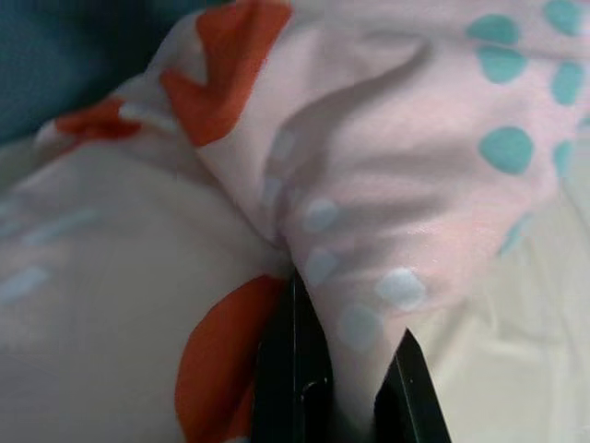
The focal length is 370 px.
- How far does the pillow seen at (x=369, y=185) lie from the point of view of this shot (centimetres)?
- 7.4 centimeters.
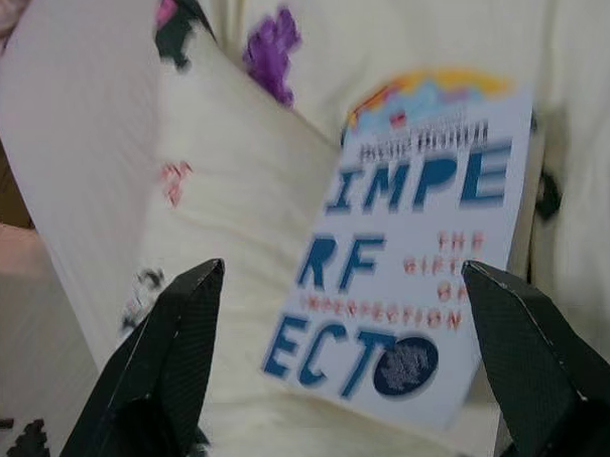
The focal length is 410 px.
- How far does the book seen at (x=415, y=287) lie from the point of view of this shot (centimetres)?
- 20.0 centimeters.
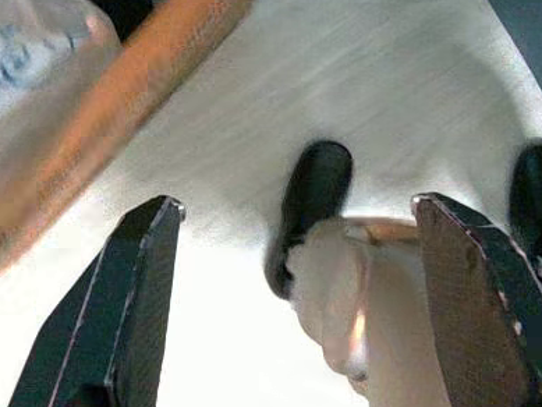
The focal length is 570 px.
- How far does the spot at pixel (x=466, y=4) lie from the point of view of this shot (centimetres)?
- 65.0 centimeters.
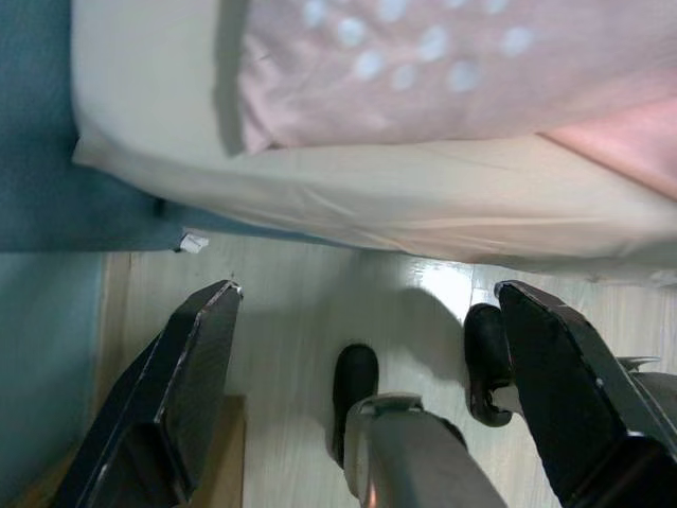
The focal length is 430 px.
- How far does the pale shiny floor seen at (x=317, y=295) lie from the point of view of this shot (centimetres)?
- 69.6 centimeters.
